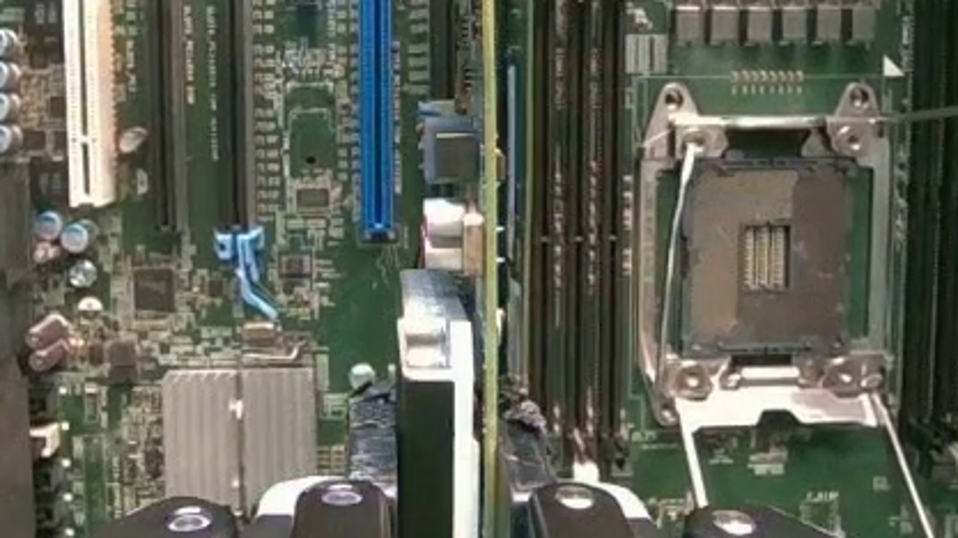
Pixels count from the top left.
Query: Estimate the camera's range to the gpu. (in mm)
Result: 126 mm
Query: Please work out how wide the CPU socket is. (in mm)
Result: 79 mm
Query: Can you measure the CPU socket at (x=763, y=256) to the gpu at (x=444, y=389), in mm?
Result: 178 mm
